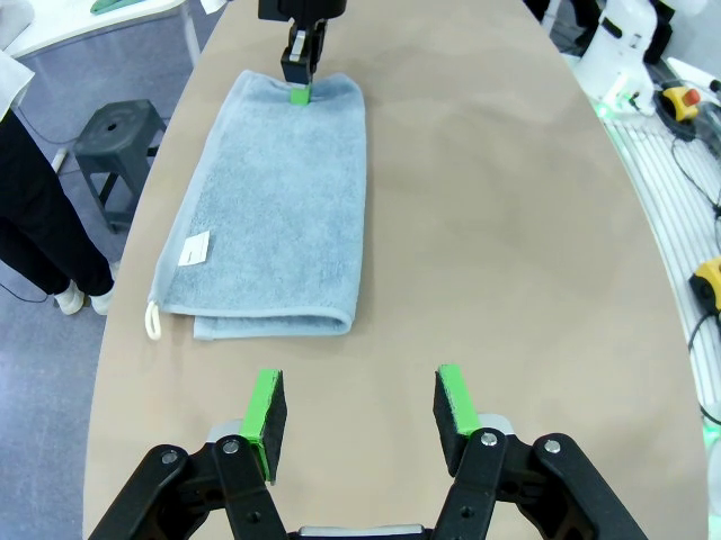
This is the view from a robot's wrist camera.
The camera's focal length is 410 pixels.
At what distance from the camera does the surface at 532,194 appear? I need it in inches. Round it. 16
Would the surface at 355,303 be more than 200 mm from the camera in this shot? yes
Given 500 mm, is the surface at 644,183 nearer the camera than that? no
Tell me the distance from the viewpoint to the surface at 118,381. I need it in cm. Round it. 31
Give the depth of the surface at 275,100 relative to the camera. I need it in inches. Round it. 19
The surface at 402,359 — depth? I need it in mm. 330
